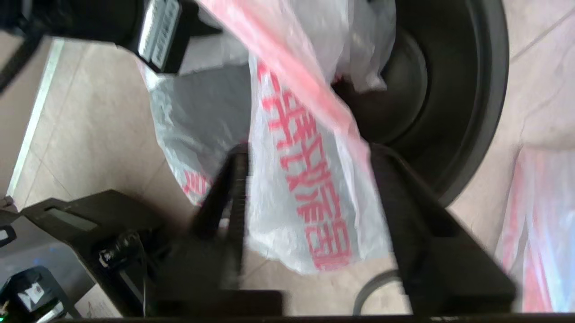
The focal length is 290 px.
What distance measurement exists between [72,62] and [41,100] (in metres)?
0.18

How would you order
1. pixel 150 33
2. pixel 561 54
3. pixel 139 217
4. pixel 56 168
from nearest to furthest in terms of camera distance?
1. pixel 150 33
2. pixel 561 54
3. pixel 139 217
4. pixel 56 168

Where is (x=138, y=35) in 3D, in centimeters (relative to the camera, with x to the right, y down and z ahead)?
(-10.0, -8.5, 18.9)

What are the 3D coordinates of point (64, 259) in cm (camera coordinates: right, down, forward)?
(-32.7, 14.0, 41.8)

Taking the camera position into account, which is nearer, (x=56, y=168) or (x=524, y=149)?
(x=524, y=149)

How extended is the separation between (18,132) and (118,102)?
408mm

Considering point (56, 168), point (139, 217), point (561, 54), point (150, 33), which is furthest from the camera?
point (56, 168)

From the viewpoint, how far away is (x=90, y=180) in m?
0.71

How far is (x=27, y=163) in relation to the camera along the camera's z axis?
818 mm

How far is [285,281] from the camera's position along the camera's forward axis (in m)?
0.61

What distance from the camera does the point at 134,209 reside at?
57.3cm

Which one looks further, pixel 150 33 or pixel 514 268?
pixel 514 268

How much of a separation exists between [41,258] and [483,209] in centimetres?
66.9

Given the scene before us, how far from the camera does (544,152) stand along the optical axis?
0.35 m

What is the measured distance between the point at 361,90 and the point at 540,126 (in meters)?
0.23

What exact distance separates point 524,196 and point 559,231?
0.192 ft

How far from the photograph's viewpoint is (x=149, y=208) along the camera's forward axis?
1.983 ft

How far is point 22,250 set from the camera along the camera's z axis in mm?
456

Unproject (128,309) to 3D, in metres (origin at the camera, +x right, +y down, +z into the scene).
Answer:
(-0.221, 0.201, 0.395)

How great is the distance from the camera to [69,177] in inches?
29.60

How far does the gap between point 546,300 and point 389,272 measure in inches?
9.14

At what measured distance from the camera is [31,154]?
80.3 centimetres

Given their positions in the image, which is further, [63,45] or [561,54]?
[63,45]
